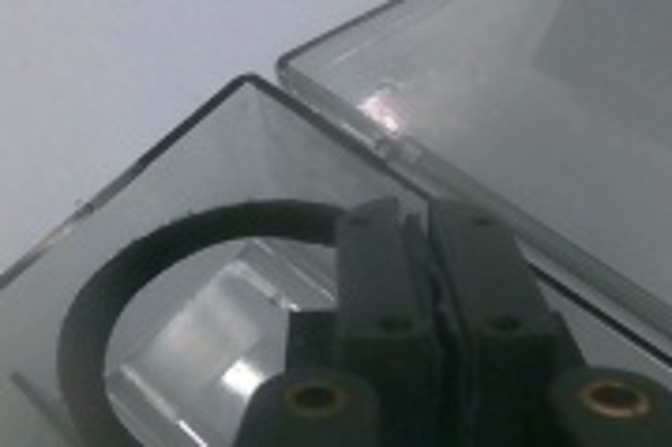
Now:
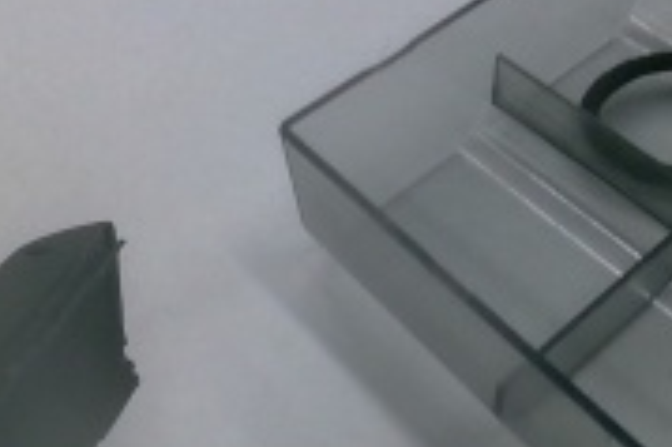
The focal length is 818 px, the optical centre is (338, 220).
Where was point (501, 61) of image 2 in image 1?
[18, 381]
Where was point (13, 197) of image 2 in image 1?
out of view
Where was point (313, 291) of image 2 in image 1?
out of view
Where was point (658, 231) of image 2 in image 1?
out of view
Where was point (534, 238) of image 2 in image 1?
out of view
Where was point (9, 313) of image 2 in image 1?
on the gripper
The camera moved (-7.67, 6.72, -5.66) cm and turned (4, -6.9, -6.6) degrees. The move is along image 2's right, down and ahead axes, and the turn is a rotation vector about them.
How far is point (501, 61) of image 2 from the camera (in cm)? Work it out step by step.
Match in image 1: (18, 381)
Lens distortion: small
Without the rotation = (18, 381) rotated by (-4, 6.9, 6.6) degrees = (104, 402)
Shift in x = 104 − 501 = -397 px
Pixels from centre = 104 − 338 = -234 px
Depth = (focal length × move right − pixels from centre × move ahead) / shift = (818 × (-7.67) − (-234) × (-5.66)) / (-397) = (-6274.06 − 1324.44) / (-397) = -7598.5 / (-397) = 19.1 cm
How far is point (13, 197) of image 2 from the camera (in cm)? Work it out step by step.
Match in image 1: out of view, so can't triangulate
Depth ≈ 21.3 cm
